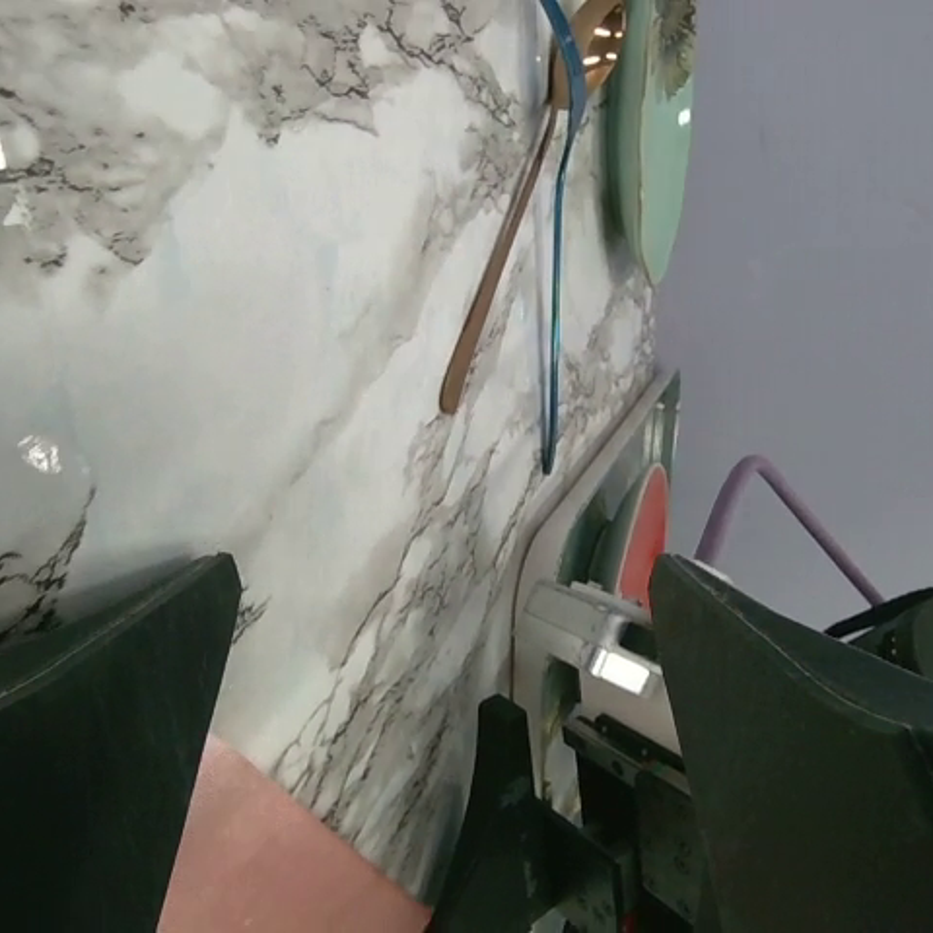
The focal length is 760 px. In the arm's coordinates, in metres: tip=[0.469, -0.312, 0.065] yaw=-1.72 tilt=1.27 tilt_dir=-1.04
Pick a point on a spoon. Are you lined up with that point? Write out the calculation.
Spoon: pixel (492, 273)
Spot straight below the gripper: (249, 545)
Error right in the picture ~ 0.142 m
Error up in the picture ~ 0.061 m
Picture right, in the arm's axes = (cos(yaw), sin(yaw)) = (cos(-1.72), sin(-1.72)) = (-0.149, -0.989)
Picture up, in the arm's axes = (-sin(yaw), cos(yaw)) = (0.989, -0.149)
Move = error right * picture right + error up * picture up = 0.142 * (-0.149, -0.989) + 0.061 * (0.989, -0.149) = (0.039, -0.150) m
Goal = tip + move = (0.469, -0.312) + (0.039, -0.150) = (0.508, -0.462) m
Length of the move = sqrt(0.039**2 + (-0.150)**2) = 0.155 m
Lined up (within 0.02 m)? 0.155 >= 0.02, so no
